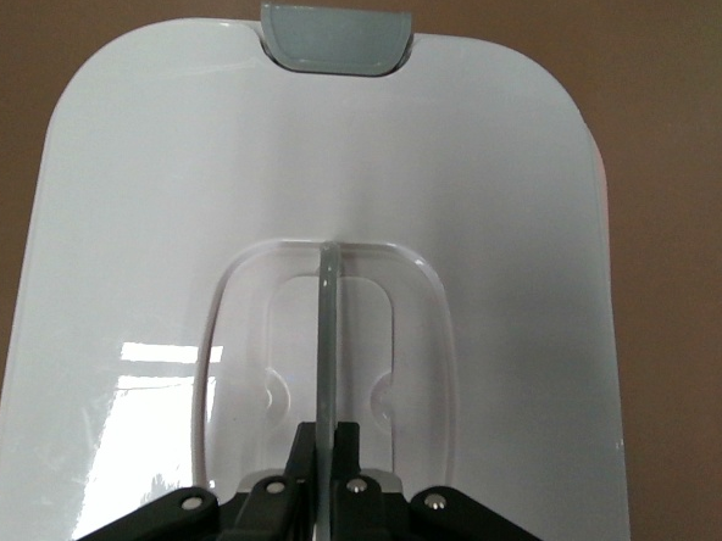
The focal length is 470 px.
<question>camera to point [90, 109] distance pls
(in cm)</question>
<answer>Around 22.2 centimetres.</answer>
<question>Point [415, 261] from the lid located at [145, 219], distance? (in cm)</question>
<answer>Approximately 12.4 centimetres.</answer>
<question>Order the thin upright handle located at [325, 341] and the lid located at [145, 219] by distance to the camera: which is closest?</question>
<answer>the thin upright handle</answer>
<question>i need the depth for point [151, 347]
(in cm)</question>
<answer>Looks like 20.1 centimetres.</answer>
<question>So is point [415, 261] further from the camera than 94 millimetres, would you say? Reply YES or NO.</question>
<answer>YES.</answer>
